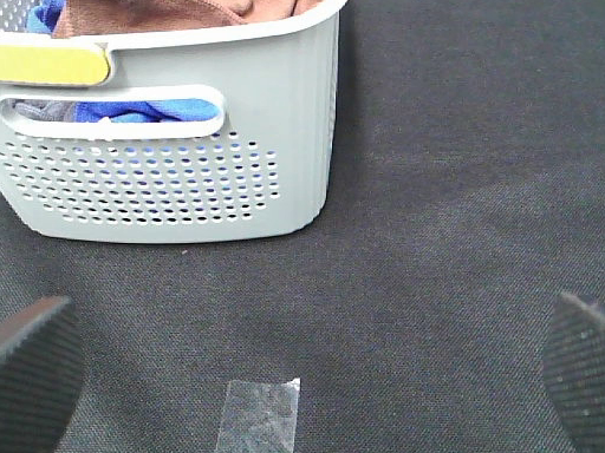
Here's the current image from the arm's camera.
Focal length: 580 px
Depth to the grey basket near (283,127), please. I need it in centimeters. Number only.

33

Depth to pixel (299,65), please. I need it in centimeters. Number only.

29

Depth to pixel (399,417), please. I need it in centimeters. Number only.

36

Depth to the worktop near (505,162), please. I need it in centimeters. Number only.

47

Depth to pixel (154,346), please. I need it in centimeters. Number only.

39

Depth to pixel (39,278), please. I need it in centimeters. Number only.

42

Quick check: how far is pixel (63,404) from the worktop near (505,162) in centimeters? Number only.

42

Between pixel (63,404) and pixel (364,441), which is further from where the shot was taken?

pixel (364,441)

